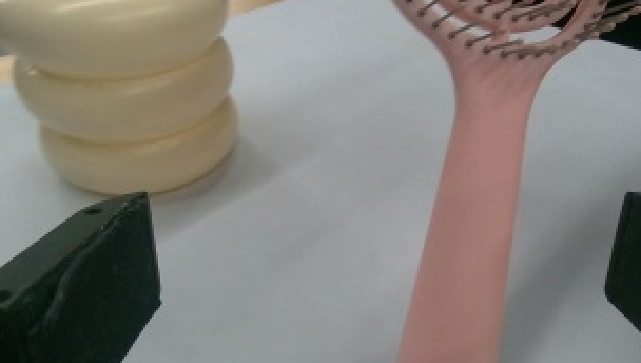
the brush handle at (460, 264) distance from lens ... 131 mm
the spot at pixel (93, 336) distance from lens ... 71 mm
the spot at pixel (380, 91) distance from lens ... 338 mm
the spot at pixel (220, 330) distance from lens ... 180 mm
